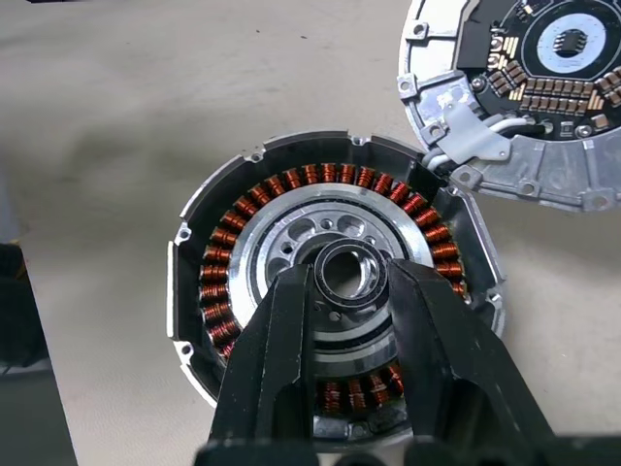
Input: From the viewpoint of this shot, is the surface at [387, 219] under 6 centimeters away?
A) Yes
B) No
Output: B) No
Input: Estimate depth: the surface at [390, 130].
A) 7.2 centimeters
B) 68.7 centimeters
C) 32.4 centimeters
D) 15.3 centimeters
Output: D) 15.3 centimeters
Input: Has the rotor @ [321, 253] got more than 4.9 centimeters of space between it and the camera?
A) No
B) Yes
Output: B) Yes
Input: Camera distance of the surface at [519, 345]?
A) 6.4 centimeters
B) 22.1 centimeters
C) 41.1 centimeters
D) 11.8 centimeters
Output: D) 11.8 centimeters
Input: Please tell me the depth of the surface at [207, 94] as seen from the camera.
A) 33.5 centimeters
B) 67.1 centimeters
C) 16.7 centimeters
D) 134.4 centimeters
Output: C) 16.7 centimeters
Input: Any idea how far the rotor @ [321, 253] is from the surface at [519, 345]?
A) 7.0 centimeters
B) 10.2 centimeters
Output: A) 7.0 centimeters
Input: Please tell me the depth of the surface at [102, 436] as seen from the camera.
A) 11.0 centimeters
B) 20.1 centimeters
Output: A) 11.0 centimeters
Input: In three-dimensional space, how far apart are the surface at [370, 443] and the surface at [155, 79]?
A) 11.2 centimeters
B) 16.9 centimeters
Output: B) 16.9 centimeters
